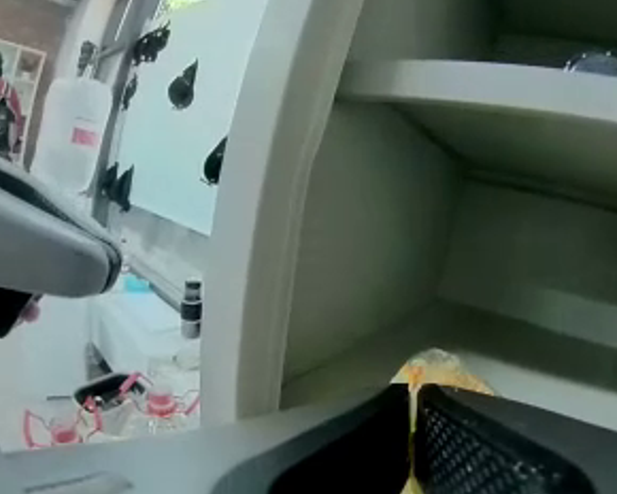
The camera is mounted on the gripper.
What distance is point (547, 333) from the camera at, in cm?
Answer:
Approx. 36 centimetres
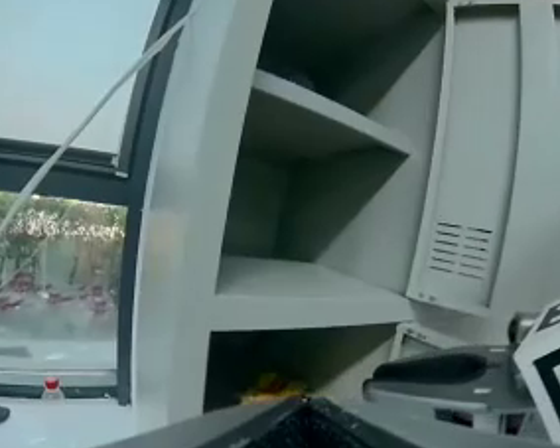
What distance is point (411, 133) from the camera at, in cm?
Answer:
Approx. 40 centimetres
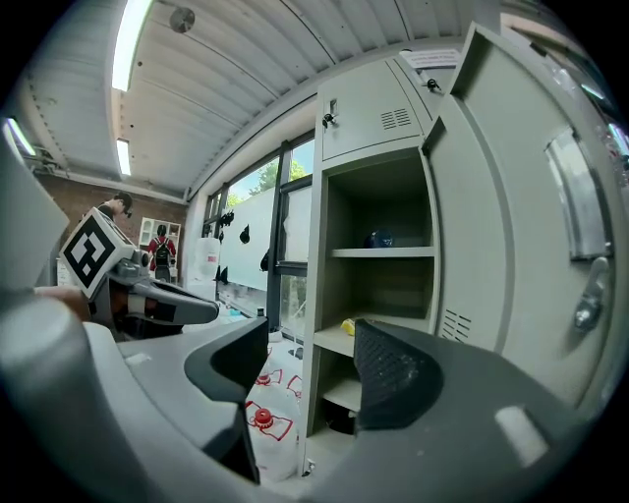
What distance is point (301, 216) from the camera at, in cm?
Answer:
Approx. 139 centimetres
